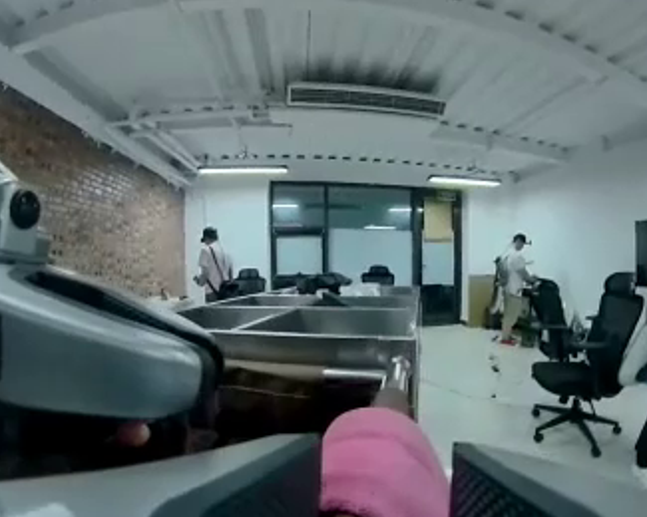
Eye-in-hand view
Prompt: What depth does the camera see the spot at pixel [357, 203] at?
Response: 4.6 metres

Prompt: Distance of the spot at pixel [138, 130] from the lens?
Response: 3.4 metres

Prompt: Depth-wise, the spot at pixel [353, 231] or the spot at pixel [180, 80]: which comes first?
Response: the spot at pixel [180, 80]

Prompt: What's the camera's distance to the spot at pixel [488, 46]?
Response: 2.0 metres

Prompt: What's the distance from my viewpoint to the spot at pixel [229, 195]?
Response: 4.7 metres

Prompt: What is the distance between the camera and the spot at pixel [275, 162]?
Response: 4.5 metres

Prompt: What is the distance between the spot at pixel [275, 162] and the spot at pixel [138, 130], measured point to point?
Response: 1.9 metres

